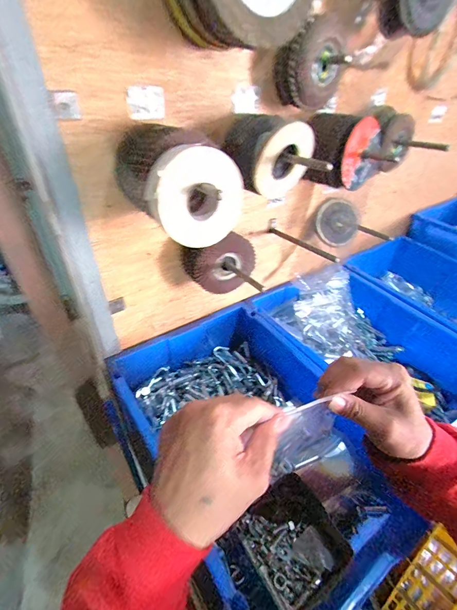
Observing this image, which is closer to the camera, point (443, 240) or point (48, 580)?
point (443, 240)

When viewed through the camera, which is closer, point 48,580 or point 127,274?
point 127,274

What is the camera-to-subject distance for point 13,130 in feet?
0.957

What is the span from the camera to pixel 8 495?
1363 millimetres

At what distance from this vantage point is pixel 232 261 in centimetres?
47.3

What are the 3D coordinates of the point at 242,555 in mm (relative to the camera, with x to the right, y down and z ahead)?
(17, 307, 371)

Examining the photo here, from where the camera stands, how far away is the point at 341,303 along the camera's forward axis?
70.0 centimetres

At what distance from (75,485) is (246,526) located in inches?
61.98

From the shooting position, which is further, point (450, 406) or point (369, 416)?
point (450, 406)

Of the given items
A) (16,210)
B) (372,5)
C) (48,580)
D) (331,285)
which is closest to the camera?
(16,210)

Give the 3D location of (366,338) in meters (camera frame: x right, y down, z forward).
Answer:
(0.315, 0.076, 0.693)

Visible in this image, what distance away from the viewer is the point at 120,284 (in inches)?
17.73

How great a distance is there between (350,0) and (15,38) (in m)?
0.421

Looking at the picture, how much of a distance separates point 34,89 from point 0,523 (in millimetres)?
1669

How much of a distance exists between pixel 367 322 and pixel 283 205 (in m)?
0.354

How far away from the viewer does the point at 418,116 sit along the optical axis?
2.192 feet

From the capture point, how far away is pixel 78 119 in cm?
31.6

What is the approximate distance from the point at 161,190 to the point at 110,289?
0.682ft

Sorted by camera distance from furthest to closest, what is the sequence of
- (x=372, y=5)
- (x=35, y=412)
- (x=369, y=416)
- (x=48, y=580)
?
(x=35, y=412), (x=48, y=580), (x=372, y=5), (x=369, y=416)

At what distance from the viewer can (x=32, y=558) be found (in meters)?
1.280

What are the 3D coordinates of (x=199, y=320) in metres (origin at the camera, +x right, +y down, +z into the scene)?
(-0.058, 0.030, 0.604)

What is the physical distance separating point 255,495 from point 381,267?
0.819m

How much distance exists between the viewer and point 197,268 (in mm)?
460
